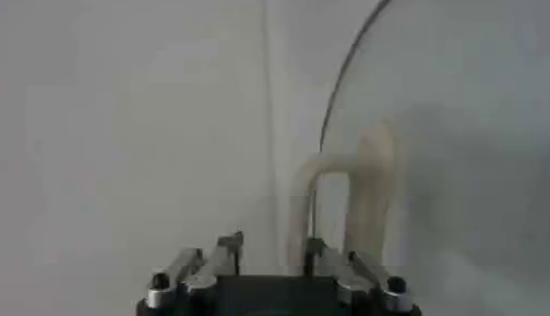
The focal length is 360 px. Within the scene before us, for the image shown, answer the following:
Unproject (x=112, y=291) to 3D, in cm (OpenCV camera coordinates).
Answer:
(-27.5, 22.7, 59.3)

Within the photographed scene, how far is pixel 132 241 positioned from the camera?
1.926ft

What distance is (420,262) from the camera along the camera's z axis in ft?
0.81

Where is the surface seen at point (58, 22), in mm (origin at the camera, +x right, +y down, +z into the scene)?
(-324, -203, 511)

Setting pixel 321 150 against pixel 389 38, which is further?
pixel 321 150

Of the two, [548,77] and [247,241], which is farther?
[247,241]

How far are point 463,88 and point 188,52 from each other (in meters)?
0.46

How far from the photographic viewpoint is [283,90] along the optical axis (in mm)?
531

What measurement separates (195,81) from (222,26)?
9.6 cm

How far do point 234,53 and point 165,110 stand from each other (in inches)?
5.63

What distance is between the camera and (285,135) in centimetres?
54.5

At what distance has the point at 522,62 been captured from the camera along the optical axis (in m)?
0.16

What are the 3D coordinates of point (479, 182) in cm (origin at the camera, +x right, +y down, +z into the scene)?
(10.2, 1.2, 18.7)

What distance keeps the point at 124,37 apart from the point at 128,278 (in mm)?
395

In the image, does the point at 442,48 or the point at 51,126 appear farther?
the point at 51,126

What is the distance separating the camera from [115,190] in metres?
0.57

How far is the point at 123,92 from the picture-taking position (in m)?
0.55

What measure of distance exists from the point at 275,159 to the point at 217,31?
9.03 inches

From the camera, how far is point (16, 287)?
559 millimetres

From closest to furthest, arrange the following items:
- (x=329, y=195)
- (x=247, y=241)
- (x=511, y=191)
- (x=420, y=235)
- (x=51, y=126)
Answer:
(x=511, y=191) → (x=420, y=235) → (x=329, y=195) → (x=51, y=126) → (x=247, y=241)

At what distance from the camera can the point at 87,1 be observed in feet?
1.69

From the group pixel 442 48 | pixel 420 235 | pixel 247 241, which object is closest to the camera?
pixel 442 48

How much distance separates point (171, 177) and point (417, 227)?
0.43 m
